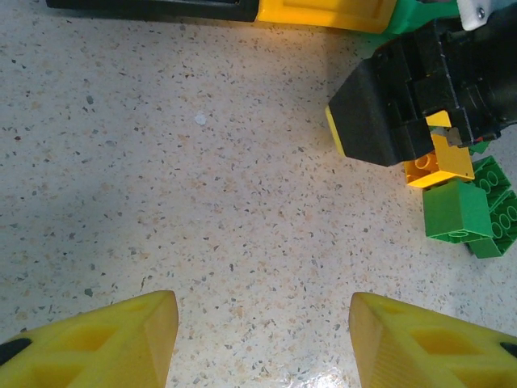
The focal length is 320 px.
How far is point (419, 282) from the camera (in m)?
0.231
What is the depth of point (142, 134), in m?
0.184
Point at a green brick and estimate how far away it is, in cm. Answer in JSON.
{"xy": [490, 179], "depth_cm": 27.4}
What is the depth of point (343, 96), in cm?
18.8
